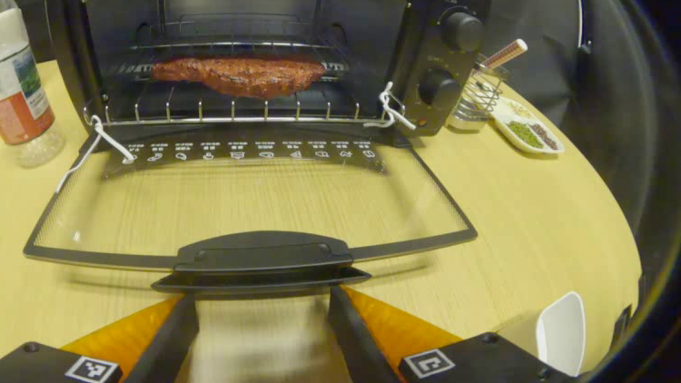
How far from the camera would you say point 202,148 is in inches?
9.05

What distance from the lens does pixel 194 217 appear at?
186 mm

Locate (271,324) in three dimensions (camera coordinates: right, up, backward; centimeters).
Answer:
(-3.5, -9.1, -15.4)

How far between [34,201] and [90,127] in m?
0.098

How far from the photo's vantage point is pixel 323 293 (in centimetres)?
17.9

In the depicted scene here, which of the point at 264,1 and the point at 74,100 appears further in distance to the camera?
the point at 264,1

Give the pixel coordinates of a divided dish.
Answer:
(529, 132)

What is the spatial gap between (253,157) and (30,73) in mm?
230

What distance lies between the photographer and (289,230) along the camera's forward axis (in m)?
0.200

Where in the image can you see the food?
[239,74]

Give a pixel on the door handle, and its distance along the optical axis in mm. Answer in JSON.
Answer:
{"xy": [261, 256], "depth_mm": 141}

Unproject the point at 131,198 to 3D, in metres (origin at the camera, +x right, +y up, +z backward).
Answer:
(-0.158, -0.009, -0.180)

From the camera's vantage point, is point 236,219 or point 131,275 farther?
point 236,219

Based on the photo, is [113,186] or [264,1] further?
[264,1]

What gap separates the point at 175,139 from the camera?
22.3 cm

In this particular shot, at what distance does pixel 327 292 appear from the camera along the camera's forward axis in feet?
0.590

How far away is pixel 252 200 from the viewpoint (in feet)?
0.691

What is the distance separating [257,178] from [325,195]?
0.057m

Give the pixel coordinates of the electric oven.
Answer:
[261, 36]

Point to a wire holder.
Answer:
[479, 95]

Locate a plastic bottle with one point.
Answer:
(7,73)

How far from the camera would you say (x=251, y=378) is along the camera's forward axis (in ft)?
0.414

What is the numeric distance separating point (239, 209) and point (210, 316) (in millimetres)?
91
